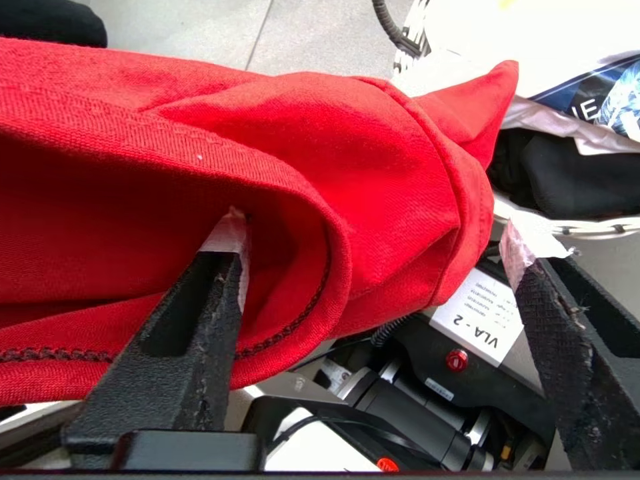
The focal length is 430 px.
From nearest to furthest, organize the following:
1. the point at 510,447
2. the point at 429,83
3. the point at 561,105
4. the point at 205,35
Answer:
1. the point at 561,105
2. the point at 429,83
3. the point at 510,447
4. the point at 205,35

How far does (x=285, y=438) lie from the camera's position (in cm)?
37.5

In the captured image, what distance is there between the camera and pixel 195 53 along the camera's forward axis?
1.069 metres

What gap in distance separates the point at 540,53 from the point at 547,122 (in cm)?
6.6

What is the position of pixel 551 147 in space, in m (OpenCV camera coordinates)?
(0.237, -0.095, 0.429)

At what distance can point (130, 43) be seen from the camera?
1.174 meters

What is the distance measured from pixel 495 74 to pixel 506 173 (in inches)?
4.66

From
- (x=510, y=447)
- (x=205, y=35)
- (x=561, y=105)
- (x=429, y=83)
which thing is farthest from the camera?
(x=205, y=35)

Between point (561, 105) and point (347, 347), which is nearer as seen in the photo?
point (561, 105)

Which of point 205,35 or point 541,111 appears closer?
point 541,111

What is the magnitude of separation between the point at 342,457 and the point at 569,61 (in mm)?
412

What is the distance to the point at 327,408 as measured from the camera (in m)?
0.411

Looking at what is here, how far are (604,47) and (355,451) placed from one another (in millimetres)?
426

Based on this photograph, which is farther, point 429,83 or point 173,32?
point 173,32

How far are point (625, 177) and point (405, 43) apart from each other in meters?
0.266

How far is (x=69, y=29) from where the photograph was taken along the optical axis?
42.2 centimetres

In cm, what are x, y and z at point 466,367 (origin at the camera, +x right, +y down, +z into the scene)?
(19.1, 16.6, 55.3)

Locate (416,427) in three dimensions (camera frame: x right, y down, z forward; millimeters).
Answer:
(102, 197, 449)

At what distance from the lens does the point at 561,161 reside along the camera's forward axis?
425 millimetres

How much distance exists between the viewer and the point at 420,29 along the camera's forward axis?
48.2 cm

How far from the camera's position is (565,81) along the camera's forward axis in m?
0.387

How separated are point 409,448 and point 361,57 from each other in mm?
724

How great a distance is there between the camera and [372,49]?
33.29 inches
